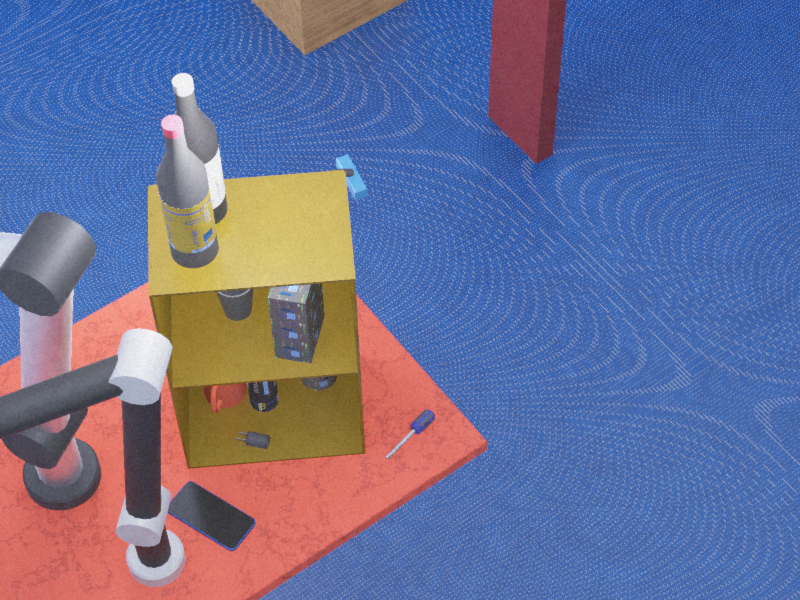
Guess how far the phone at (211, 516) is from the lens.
3.07 m.
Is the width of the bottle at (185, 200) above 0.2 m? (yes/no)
No.
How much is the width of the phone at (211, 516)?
0.07 m.
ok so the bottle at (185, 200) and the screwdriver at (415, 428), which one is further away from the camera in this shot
The screwdriver.
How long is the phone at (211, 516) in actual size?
0.15 m.
